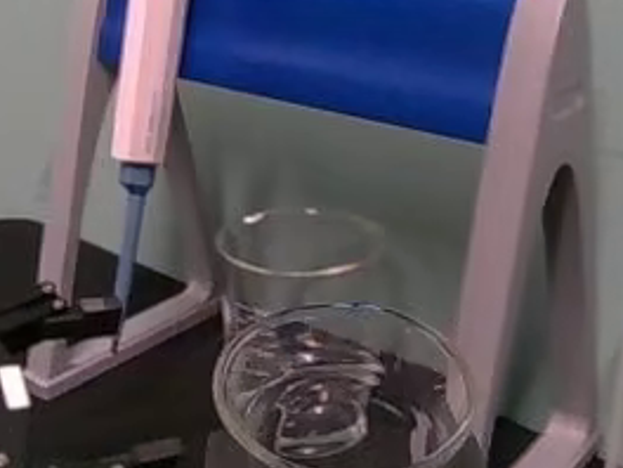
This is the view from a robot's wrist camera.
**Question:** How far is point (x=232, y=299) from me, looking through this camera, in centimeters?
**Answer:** 50.1 centimeters

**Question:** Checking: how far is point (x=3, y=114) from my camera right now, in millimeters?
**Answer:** 817 millimeters

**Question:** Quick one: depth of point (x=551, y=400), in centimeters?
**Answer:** 53.8 centimeters

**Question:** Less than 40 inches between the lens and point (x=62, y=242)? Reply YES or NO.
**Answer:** YES

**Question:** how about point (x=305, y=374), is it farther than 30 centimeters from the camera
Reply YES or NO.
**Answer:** NO

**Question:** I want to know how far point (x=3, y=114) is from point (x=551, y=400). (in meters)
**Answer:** 0.535 meters

